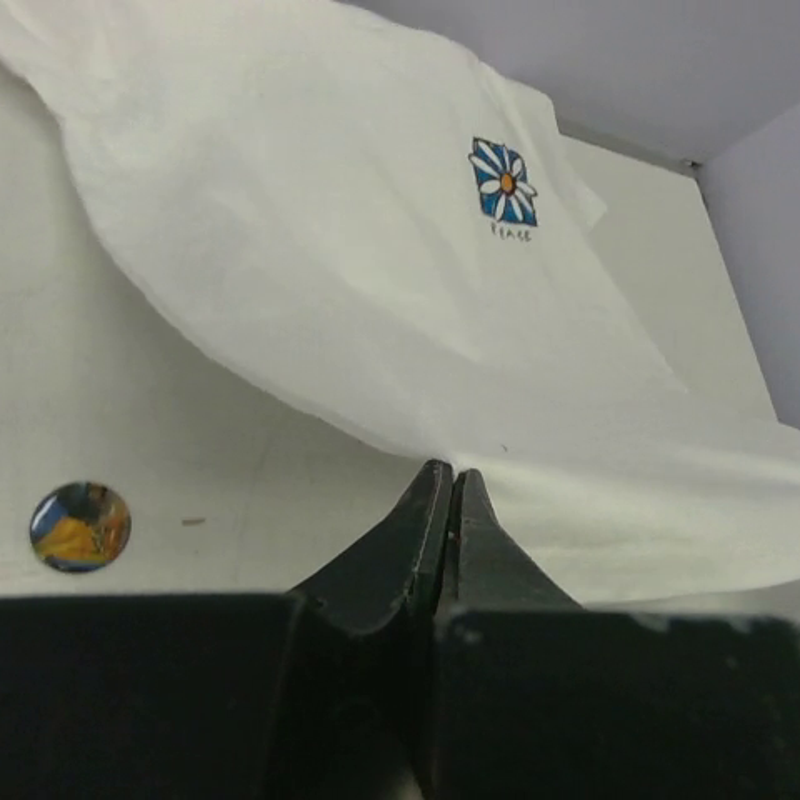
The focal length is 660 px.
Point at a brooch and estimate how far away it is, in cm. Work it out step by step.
Location: (79, 524)
Edge pixels: (80, 482), (80, 572)
Size in the image = 572 - 482 = 90 px
Actual size ≈ 4.3 cm
Depth = focal length * actual size / size in the image = 660 * 4.3 / 90 = 31.5 cm
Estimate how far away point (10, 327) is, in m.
0.323
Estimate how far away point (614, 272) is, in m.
0.681
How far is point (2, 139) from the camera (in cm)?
34.8
